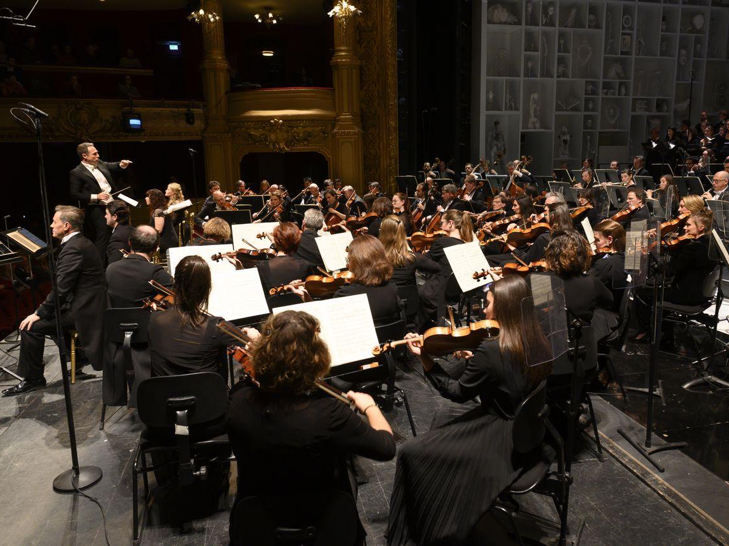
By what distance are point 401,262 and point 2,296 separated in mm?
5118

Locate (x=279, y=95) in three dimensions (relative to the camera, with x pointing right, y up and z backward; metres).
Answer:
(-2.13, 4.46, -13.62)

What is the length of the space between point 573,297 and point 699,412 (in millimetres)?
1590

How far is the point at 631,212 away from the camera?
6804 millimetres

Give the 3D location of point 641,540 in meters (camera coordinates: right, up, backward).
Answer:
(1.46, -1.41, -2.89)

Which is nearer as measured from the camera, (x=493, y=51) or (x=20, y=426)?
(x=20, y=426)

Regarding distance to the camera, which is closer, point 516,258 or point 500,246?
point 516,258

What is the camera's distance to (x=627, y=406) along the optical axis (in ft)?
14.4

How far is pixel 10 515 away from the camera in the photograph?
322 cm

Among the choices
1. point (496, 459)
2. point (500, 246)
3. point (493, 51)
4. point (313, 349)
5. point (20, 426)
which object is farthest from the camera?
point (493, 51)

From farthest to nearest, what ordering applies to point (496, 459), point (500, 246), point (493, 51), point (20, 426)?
point (493, 51) → point (500, 246) → point (20, 426) → point (496, 459)

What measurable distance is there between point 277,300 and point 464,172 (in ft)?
34.3

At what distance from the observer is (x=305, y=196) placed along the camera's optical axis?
11431 millimetres

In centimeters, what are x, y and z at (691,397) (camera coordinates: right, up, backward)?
(268, -102, -449)

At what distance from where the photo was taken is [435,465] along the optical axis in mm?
2538

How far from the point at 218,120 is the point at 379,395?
11.5 meters

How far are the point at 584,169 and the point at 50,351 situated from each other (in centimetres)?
1073

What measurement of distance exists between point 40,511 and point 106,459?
0.57 m

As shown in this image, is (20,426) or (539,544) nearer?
(539,544)

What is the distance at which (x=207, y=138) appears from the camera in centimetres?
1379

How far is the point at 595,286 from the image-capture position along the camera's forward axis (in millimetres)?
3782

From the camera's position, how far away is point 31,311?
272 inches

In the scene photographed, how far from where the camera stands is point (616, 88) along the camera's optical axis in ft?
47.3
